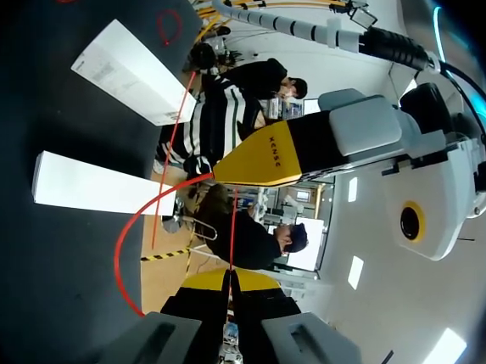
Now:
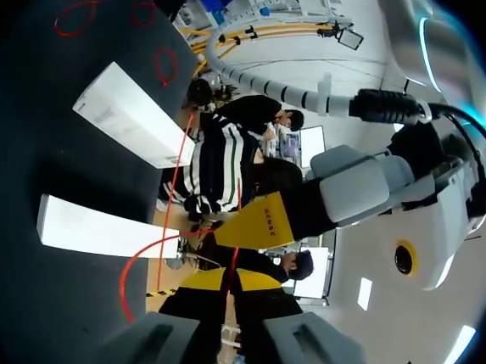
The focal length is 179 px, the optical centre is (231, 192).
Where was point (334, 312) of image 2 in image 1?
[325, 288]
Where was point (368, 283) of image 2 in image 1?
[360, 262]
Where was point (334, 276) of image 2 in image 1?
[327, 251]
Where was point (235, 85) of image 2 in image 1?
[239, 51]
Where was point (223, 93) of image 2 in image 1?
[227, 59]
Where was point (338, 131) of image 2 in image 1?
hidden
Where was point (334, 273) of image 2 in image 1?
[327, 248]
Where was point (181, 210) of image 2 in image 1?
[179, 173]
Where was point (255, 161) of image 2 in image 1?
[256, 126]
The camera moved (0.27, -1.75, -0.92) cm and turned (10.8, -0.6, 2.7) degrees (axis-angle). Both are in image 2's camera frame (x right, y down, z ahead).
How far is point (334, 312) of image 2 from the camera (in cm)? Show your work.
Match in image 1: (325, 288)
Lens distortion: too large to triangulate
Depth by eye ≈ 308.7 cm
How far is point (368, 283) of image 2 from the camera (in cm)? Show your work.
Match in image 1: (360, 262)
Lens distortion: too large to triangulate
Depth by eye ≈ 227.0 cm
